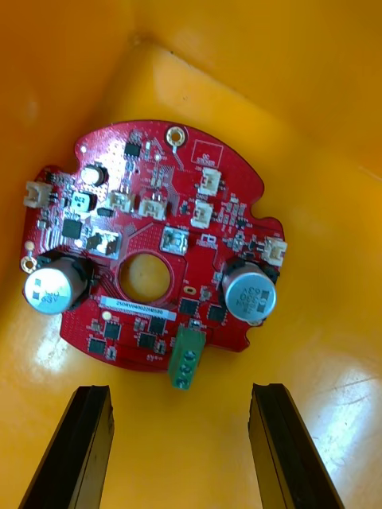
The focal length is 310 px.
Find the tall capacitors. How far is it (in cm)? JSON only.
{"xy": [251, 294], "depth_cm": 9.4}
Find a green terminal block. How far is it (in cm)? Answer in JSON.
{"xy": [185, 363], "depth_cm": 10.3}
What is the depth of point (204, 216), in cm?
10.5
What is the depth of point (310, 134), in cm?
11.6
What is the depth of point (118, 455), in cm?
12.3
